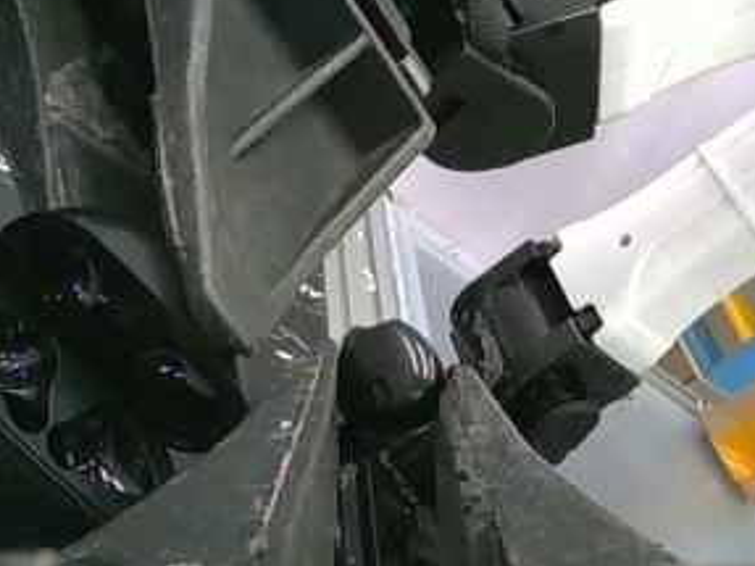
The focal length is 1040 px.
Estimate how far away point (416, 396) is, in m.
0.140
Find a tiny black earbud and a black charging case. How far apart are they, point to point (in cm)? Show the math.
Tiny black earbud: at (388, 375), depth ~ 14.1 cm
Black charging case: at (11, 414), depth ~ 14.0 cm
Difference in the image plane ~ 5.1 cm
Depth difference = 14.1 - 14.0 = 0.1 cm
Distance = sqrt(difference in the image plane**2 + depth difference**2) = sqrt(5.1**2 + 0.1**2) = 5.1 cm
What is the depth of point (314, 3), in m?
0.204
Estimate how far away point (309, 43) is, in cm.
20.5
